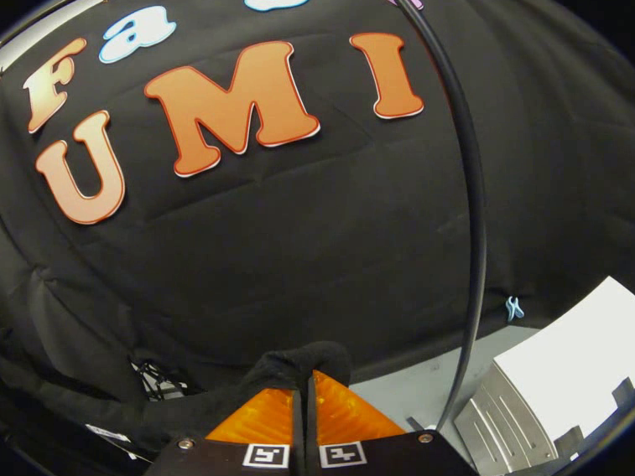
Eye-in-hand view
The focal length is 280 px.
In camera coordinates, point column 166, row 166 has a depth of 569 millimeters.
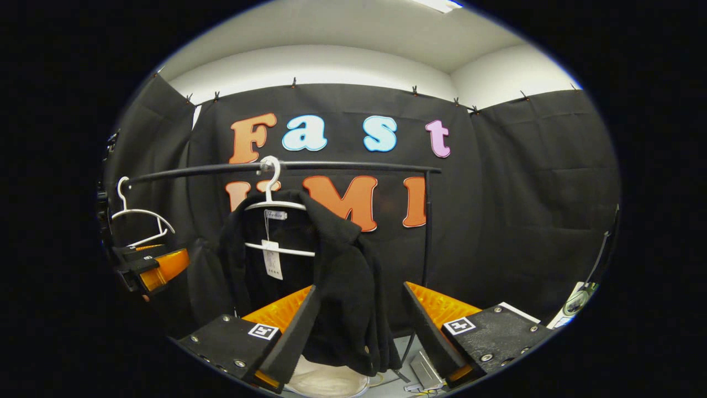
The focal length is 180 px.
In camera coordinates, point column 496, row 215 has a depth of 953 millimeters.
